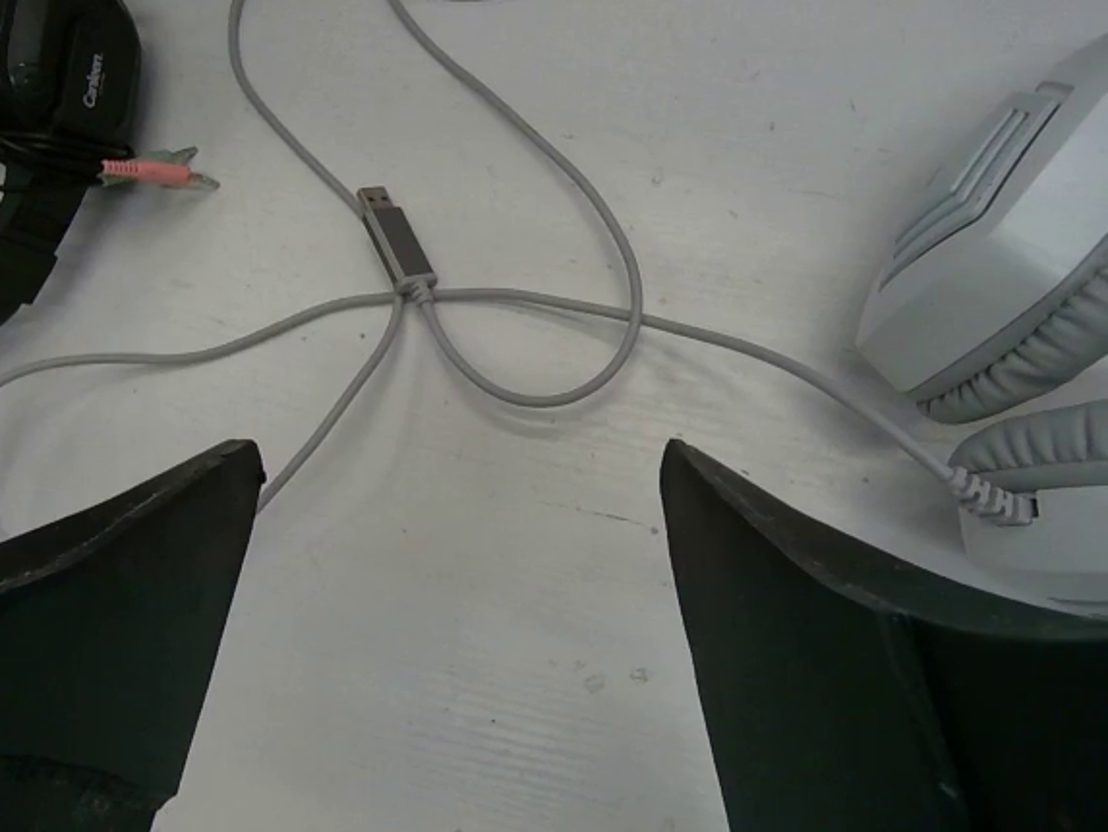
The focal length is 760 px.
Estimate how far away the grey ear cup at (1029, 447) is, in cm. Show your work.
Actual size ≈ 1.8 cm
Edges: (1027, 417), (1034, 490)
Size in the image = √((1034 − 1027)² + (490 − 417)²) = 73 px
Distance from the camera = focal length × actual size / size in the image = 760 × 1.8 / 73 = 18.7 cm
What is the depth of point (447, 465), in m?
0.281
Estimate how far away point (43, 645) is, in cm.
7.8
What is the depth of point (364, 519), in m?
0.282
